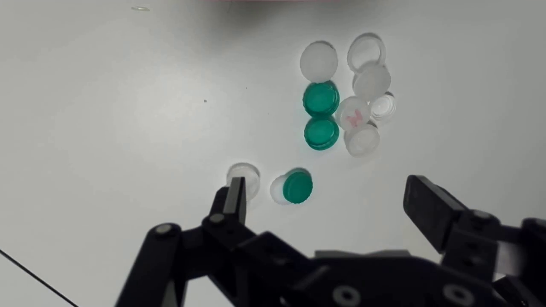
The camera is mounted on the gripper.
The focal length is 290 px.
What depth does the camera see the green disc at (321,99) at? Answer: I'd say 32.6 centimetres.
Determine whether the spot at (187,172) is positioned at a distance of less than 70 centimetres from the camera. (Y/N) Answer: Y
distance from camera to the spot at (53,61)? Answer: Maybe 26.5 centimetres.
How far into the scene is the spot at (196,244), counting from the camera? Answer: Approximately 11.0 centimetres.
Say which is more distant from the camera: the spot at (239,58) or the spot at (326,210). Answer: the spot at (326,210)
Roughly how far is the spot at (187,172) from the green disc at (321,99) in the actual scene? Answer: 17.6 centimetres or so.
